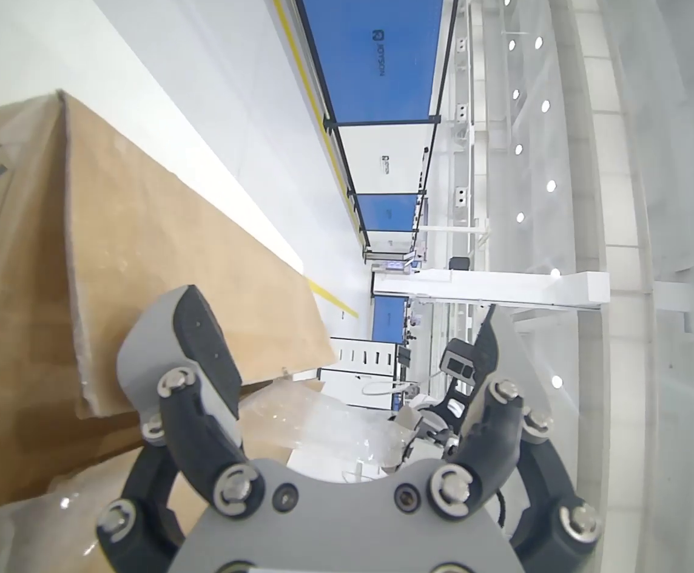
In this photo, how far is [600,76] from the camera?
13.713ft

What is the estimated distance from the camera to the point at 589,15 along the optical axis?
4.250 m

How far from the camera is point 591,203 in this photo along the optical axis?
4.531m

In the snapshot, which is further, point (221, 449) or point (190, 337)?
point (190, 337)

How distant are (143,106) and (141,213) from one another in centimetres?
27.7

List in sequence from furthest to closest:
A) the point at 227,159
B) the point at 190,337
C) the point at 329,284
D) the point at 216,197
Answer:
the point at 329,284, the point at 227,159, the point at 216,197, the point at 190,337

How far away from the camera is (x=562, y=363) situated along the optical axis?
496.3 centimetres

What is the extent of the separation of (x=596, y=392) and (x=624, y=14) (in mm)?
5774

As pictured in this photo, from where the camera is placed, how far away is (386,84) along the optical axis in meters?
2.476

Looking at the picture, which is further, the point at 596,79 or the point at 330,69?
the point at 596,79

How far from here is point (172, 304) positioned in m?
0.092

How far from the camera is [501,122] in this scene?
6036 mm

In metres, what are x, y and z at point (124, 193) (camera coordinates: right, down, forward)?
(-0.095, -0.039, 0.120)

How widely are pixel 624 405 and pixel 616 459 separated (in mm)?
772

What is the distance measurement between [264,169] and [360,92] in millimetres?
1375

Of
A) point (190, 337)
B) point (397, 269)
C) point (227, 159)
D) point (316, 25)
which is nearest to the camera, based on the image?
point (190, 337)

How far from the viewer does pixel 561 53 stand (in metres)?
4.739

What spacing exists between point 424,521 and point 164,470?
6.7 cm

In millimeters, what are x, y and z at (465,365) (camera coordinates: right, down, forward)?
(132, 87, 318)

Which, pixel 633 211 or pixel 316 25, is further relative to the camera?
pixel 633 211

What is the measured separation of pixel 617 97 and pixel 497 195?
2414mm

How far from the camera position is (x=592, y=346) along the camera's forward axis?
4469mm

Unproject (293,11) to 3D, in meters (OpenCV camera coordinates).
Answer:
(-0.377, -1.931, 1.974)
